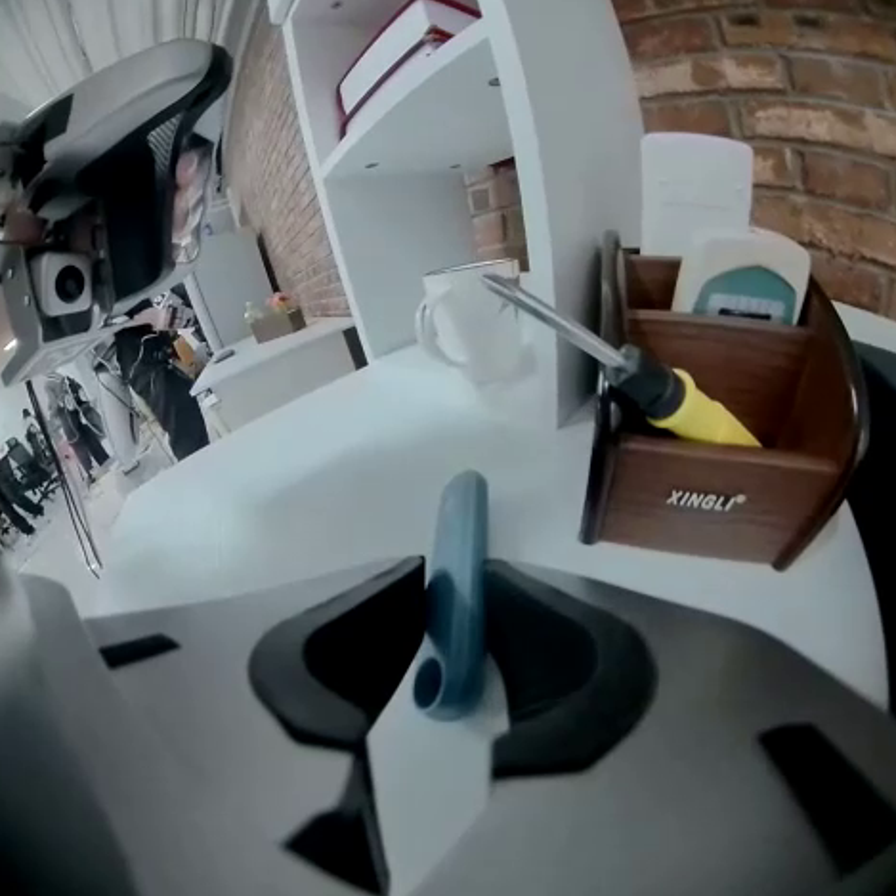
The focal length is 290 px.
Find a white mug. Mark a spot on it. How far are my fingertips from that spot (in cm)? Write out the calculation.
Where the fingertips would meet: at (440, 556), depth ≈ 10.7 cm
White mug: at (465, 327), depth ≈ 20.7 cm
Ahead = object depth - fingertip depth = 20.7 - 10.7 = 10.0 cm
Right of the fingertips ≈ 1.2 cm
Down from the fingertips ≈ -12.3 cm
Total distance = √(ahead² + right² + down²) = √(10.0² + 1.2² + (-12.3)²) = 15.9 cm
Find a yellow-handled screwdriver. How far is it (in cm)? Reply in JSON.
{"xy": [673, 402], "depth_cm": 7.5}
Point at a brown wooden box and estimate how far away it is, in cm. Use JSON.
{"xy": [660, 490], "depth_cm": 9.0}
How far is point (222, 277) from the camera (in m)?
1.55
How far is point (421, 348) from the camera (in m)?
0.38
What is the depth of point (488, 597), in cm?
9.5
